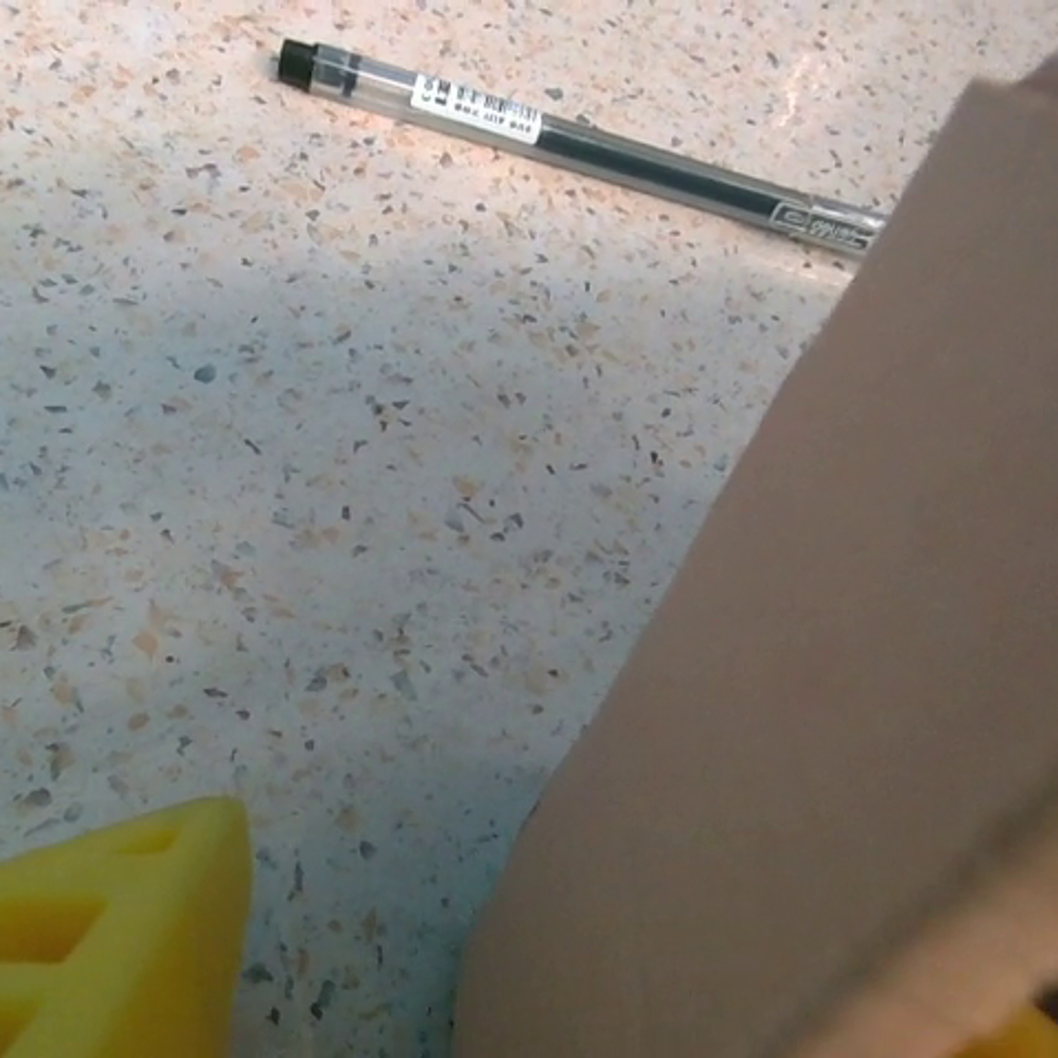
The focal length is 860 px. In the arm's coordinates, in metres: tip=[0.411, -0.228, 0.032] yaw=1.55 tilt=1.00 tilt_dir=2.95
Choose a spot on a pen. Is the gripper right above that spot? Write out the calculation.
Pen: pixel (584, 138)
Where the gripper would land: (379, 867)
Error right in the picture ≈ 0.036 m
Error up in the picture ≈ 0.139 m
Picture right, in the arm's axes = (cos(yaw), sin(yaw)) = (cos(1.55), sin(1.55)) = (0.021, 1.000)
Picture up, in the arm's axes = (-sin(yaw), cos(yaw)) = (-1.000, 0.021)
Move = error right × picture right + error up × picture up = 0.036 × (0.021, 1.000) + 0.139 × (-1.000, 0.021) = (-0.138, 0.039) m
Target = tip + move = (0.411, -0.228) + (-0.138, 0.039) = (0.273, -0.189) m
Length of the move = √((-0.138)² + 0.039²) = 0.143 m
Lined up (within 0.02 m)? 0.143 ≥ 0.02, so no
